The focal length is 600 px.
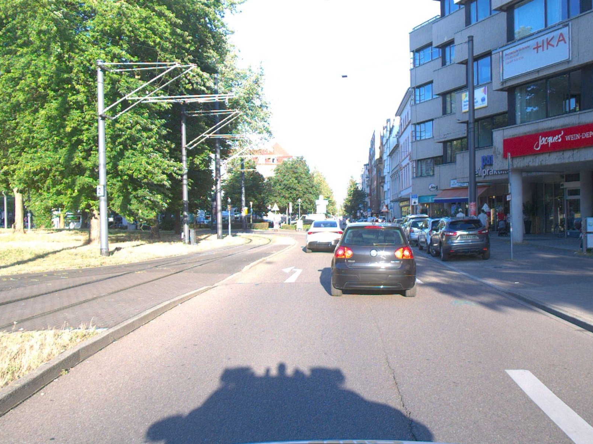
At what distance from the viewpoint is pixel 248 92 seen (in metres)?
61.0

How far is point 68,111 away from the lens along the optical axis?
25536 millimetres

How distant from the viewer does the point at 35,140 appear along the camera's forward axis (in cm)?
3007

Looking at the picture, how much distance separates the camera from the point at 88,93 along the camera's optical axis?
2579 cm

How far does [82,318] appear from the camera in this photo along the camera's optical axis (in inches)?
360

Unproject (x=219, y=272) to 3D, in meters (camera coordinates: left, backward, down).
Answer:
(2.27, -17.94, 1.43)

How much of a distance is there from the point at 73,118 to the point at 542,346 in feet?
73.2

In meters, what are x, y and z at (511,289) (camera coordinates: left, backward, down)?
(-4.74, -13.02, 1.42)

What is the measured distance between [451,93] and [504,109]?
573 inches

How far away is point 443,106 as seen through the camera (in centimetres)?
5071

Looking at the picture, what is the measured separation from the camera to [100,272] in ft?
59.4

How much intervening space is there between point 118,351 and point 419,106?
61996 millimetres

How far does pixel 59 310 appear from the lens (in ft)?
34.6

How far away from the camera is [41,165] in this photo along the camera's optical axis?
24790 mm

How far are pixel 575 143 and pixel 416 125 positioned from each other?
42.4m

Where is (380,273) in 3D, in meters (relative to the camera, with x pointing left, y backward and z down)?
(-1.58, -11.16, 0.93)

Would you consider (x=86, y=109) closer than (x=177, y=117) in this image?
Yes

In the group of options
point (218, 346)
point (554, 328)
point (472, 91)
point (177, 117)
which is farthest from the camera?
point (177, 117)

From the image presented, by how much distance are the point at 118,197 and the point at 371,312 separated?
1907 cm

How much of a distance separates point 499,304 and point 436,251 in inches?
560

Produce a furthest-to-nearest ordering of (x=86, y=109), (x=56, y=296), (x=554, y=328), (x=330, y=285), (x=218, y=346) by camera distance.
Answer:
(x=86, y=109), (x=330, y=285), (x=56, y=296), (x=554, y=328), (x=218, y=346)

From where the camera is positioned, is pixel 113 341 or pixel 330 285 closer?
pixel 113 341

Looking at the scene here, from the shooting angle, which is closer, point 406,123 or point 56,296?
point 56,296
